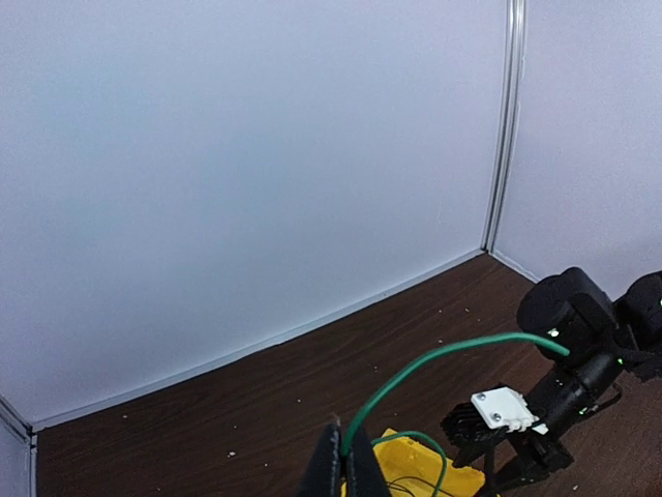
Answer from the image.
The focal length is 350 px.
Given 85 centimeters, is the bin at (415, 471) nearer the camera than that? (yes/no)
Yes.

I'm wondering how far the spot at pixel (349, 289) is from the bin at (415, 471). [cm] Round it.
Estimated: 40 centimeters.

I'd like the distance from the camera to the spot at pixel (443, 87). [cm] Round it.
61 centimeters.

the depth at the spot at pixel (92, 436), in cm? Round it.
44 centimeters.

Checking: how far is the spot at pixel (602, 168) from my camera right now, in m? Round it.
About 0.57 meters.

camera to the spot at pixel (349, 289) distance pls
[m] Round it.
About 0.72 meters.

